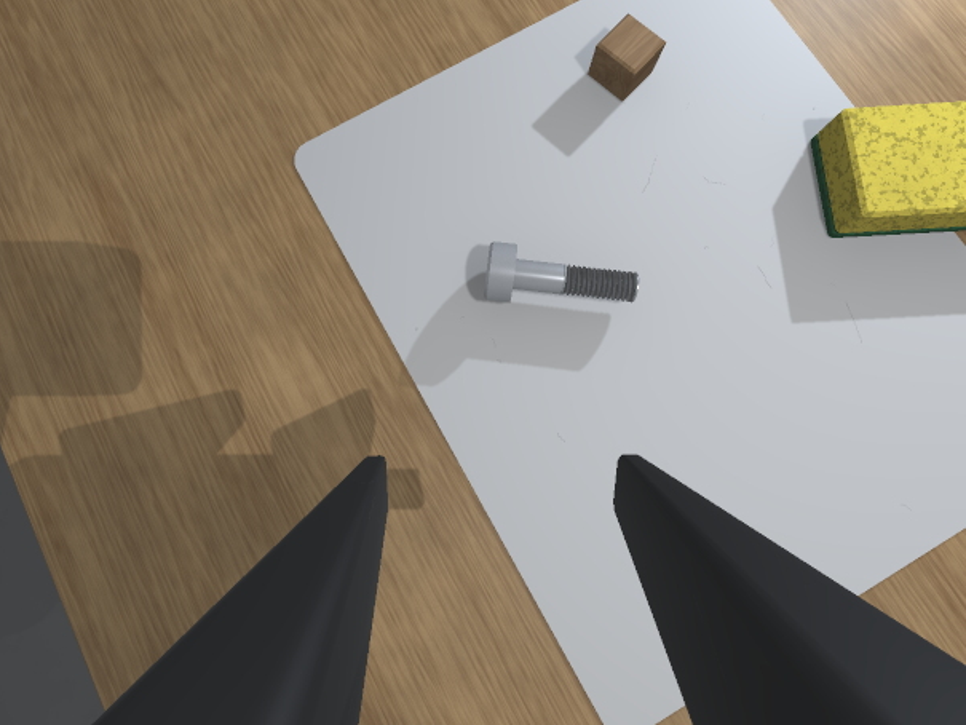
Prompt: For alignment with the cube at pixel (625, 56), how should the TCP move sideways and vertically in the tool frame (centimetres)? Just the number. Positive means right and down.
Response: 8.4, -10.8

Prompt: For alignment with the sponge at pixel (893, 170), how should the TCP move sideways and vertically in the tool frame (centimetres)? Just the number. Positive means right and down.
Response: 21.1, -5.1

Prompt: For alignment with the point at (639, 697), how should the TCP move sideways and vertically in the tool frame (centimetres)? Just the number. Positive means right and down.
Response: 7.9, 18.3

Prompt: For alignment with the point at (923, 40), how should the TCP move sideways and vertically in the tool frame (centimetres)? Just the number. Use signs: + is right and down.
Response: 26.6, -12.0

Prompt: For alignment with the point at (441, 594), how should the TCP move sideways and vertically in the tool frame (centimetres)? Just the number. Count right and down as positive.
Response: -1.4, 14.6

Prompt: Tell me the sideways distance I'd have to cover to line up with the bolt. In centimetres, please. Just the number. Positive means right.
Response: 4.1

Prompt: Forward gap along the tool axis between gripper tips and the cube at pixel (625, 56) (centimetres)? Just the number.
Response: 23.7

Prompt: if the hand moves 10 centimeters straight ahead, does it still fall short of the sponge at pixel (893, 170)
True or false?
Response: True

